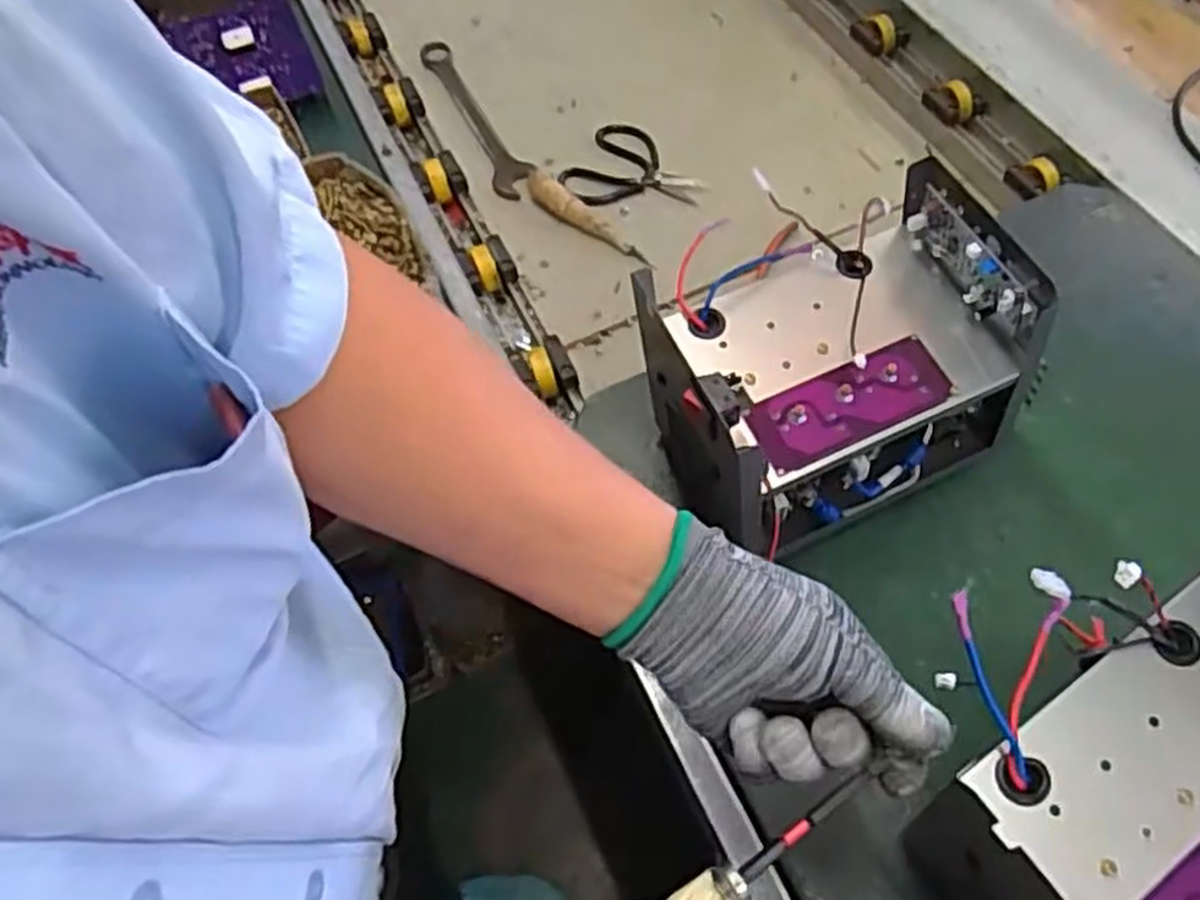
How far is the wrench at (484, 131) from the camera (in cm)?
105.2
